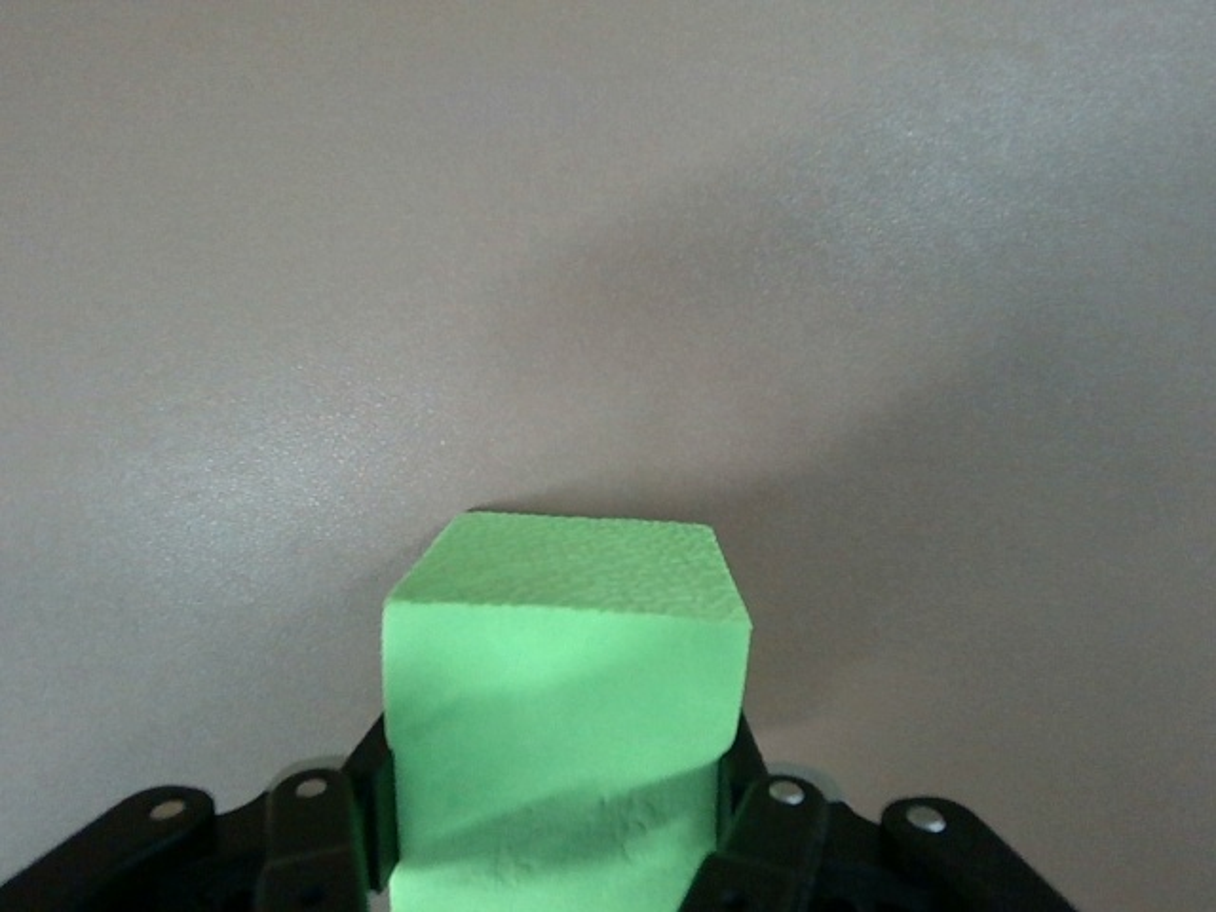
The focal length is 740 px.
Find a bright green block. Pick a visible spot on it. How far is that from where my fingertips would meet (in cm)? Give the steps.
Where the fingertips would meet: at (567, 742), depth ≈ 16.4 cm
Bright green block: at (567, 654), depth ≈ 12.1 cm
Forward = object depth − fingertip depth = 12.1 − 16.4 = -4.3 cm
Right of the fingertips ≈ 0.3 cm
Down from the fingertips ≈ -3.1 cm
Total distance = √(forward² + right² + down²) = √((-4.3)² + 0.3² + (-3.1)²) = 5.3 cm
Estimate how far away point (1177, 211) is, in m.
0.17
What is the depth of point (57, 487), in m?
0.18
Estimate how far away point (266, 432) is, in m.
0.17
